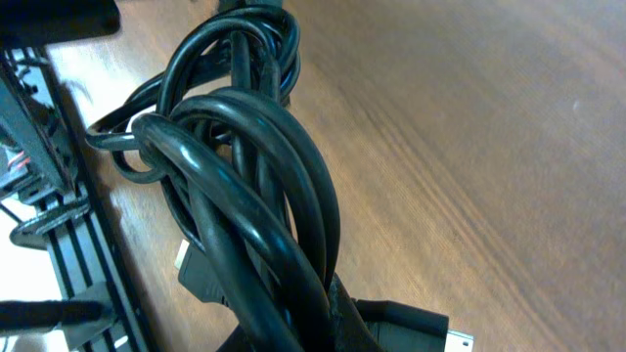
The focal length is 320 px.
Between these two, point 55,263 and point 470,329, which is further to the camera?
point 55,263

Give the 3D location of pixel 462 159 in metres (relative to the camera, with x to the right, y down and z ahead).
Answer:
(0.177, -0.017, 0.371)

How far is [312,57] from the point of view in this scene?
440mm

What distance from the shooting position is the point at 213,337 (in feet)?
1.046

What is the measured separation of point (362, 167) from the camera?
0.375 metres

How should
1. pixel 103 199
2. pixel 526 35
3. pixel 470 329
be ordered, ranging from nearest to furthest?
pixel 470 329, pixel 103 199, pixel 526 35

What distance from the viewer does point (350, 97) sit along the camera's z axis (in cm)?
41.2

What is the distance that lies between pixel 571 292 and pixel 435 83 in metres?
0.273

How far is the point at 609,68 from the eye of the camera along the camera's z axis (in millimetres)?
401

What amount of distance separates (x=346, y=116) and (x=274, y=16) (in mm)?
273

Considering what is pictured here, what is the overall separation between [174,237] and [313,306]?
332mm

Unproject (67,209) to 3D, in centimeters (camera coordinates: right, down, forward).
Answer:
(-26.9, 3.9, 34.9)

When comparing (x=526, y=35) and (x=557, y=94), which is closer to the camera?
(x=557, y=94)

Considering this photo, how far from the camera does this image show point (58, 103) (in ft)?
1.387

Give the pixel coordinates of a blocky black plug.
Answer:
(416, 328)

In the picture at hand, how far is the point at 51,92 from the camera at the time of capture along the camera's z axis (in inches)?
16.58

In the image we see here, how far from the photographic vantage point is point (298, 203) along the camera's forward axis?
0.082 meters

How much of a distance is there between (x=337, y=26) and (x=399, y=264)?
336mm
